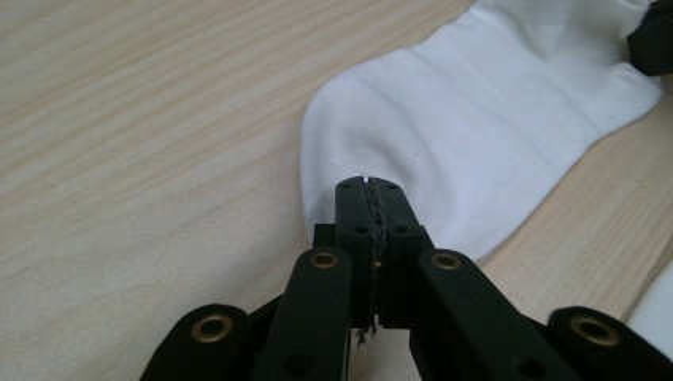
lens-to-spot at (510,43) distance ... 16.4 cm.
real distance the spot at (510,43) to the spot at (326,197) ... 12.7 cm.
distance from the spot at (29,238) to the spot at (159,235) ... 3.6 cm.
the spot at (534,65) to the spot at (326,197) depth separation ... 5.5 cm.
